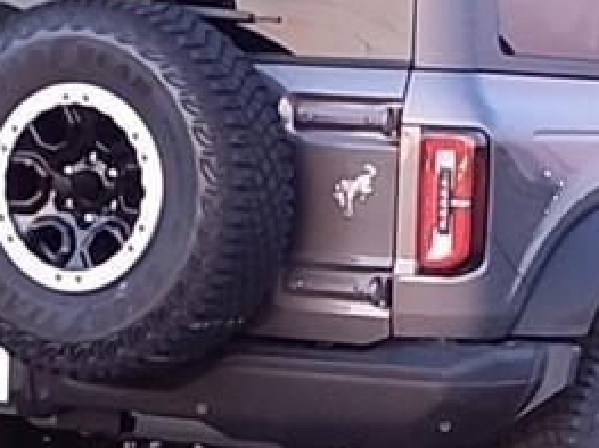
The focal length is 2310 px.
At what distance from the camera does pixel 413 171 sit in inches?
219

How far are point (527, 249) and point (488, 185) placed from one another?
22cm

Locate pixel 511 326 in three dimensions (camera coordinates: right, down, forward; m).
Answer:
(0.52, 0.25, 5.64)

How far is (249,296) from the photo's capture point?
5.47 m

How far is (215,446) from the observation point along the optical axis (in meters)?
5.89

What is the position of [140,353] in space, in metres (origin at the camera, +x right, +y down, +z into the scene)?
(-0.37, 0.30, 5.45)

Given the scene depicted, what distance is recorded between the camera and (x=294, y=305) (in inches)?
223

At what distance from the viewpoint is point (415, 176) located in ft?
18.3

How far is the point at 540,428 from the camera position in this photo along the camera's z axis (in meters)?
5.81

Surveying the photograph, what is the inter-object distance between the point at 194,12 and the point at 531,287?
107 centimetres

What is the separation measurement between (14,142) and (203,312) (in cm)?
64

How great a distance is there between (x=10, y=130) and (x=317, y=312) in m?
0.86

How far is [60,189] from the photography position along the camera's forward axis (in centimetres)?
564

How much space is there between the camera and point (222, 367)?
5607 mm

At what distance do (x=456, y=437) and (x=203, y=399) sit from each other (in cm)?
63

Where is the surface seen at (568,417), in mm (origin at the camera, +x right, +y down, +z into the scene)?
(678, 490, 5805)

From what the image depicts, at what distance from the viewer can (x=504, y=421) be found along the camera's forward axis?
5598 mm

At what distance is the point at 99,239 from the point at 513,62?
1.14 meters
